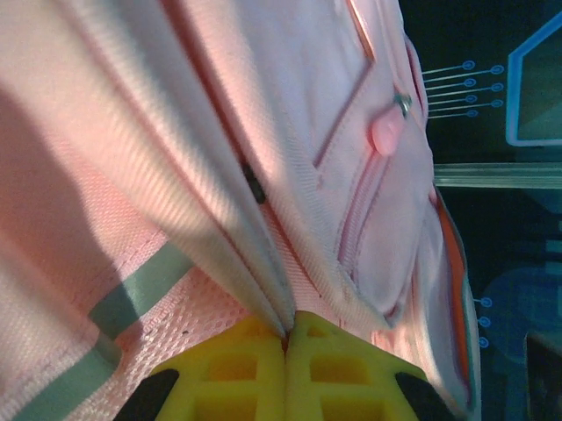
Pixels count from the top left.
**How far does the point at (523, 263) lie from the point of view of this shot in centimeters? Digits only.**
63

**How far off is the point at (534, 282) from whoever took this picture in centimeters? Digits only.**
61

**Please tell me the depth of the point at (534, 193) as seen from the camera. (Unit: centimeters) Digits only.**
68

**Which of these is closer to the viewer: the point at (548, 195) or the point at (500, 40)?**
point at (500, 40)

